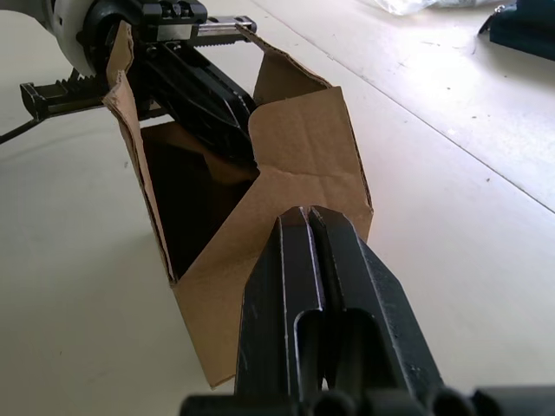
Please compute the straight-line distance between pixel column 104, row 39 and pixel column 199, row 149. Measure in centimetres. Answer in JSON. -> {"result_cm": 6.4}
What's the straight distance from pixel column 269, row 133 over to pixel column 333, row 377 in centimetres? Answer in JSON. -> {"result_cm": 7.4}
What's the depth to pixel column 333, row 377 in centimetres? Answer in JSON. -> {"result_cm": 6.6}
Pixel column 271, row 160 or pixel column 498, row 110: which one is farther away from the camera? Answer in JSON. -> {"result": "pixel column 498, row 110"}
